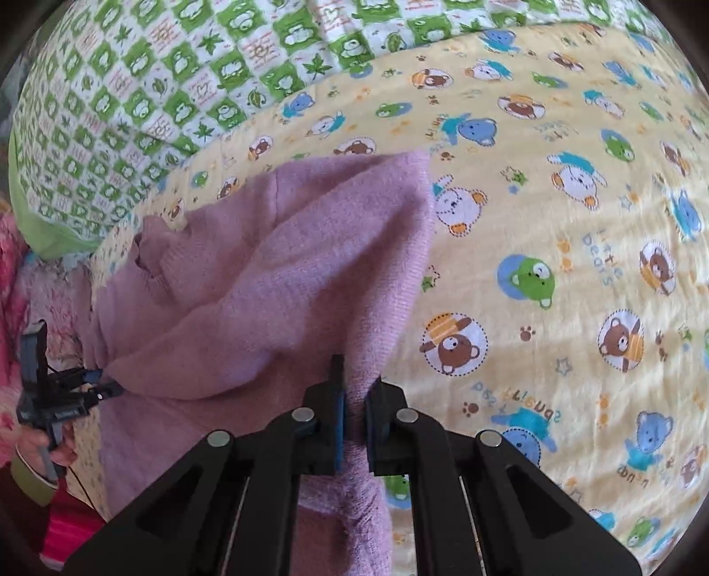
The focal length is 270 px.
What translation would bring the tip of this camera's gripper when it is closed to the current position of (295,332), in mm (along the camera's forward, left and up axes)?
(1, 28, 17)

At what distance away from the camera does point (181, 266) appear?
0.188m

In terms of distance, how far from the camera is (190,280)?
0.598 feet

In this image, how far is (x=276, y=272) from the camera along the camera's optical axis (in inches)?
5.19

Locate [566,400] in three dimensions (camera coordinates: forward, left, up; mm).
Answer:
(87, -97, -48)

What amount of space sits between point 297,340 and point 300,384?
0.89 inches

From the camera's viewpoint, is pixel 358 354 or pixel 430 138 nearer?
pixel 358 354

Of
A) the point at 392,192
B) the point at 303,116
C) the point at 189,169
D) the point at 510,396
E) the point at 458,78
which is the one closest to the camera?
the point at 510,396

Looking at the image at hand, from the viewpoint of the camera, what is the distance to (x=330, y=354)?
123mm

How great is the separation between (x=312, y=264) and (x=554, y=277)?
0.385 feet

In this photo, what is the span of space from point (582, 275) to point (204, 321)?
202 mm

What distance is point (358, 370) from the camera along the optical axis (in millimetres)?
102

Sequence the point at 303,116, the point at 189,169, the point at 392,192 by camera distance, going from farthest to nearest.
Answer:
the point at 189,169 > the point at 303,116 > the point at 392,192

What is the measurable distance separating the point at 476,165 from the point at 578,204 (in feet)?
0.198

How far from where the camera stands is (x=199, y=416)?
144mm

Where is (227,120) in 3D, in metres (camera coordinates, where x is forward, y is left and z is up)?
(0.249, 0.146, 0.202)

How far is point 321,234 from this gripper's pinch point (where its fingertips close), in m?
0.067

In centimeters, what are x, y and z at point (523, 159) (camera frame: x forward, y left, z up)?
(11.4, -9.4, 7.3)

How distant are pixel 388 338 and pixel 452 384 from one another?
4.1 centimetres

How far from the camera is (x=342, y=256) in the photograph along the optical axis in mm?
128

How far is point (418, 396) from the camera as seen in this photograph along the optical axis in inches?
4.84

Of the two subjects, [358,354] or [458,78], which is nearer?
[358,354]

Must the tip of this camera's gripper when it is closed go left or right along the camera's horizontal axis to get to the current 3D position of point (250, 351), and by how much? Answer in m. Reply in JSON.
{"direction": "left", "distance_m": 0.054}

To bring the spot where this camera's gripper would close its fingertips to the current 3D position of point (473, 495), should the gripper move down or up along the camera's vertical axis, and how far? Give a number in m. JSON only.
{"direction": "down", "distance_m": 0.018}

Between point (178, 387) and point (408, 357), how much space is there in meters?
0.144

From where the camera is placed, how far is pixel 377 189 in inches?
5.07

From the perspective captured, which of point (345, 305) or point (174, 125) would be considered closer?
point (345, 305)
